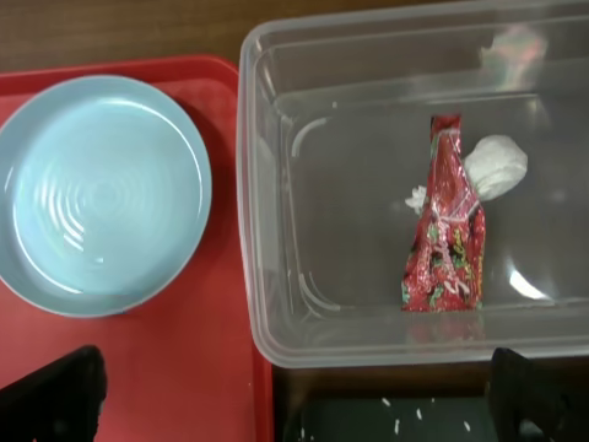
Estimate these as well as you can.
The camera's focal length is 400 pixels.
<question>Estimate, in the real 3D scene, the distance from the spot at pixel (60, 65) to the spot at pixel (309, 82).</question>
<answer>21.8 centimeters</answer>
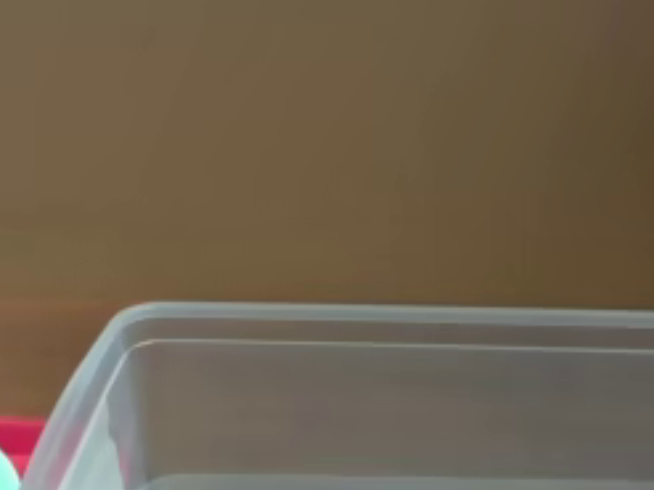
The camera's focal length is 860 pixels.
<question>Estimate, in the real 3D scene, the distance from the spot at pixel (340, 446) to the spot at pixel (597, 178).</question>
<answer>28.8 centimeters</answer>
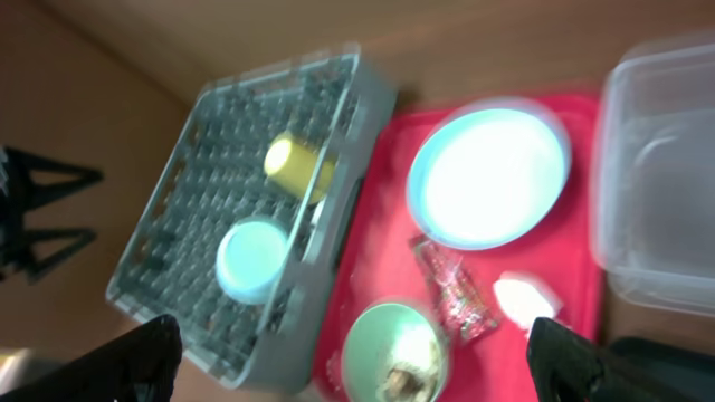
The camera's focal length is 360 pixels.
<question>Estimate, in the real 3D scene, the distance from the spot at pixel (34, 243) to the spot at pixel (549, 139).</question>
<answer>57.1 centimeters</answer>
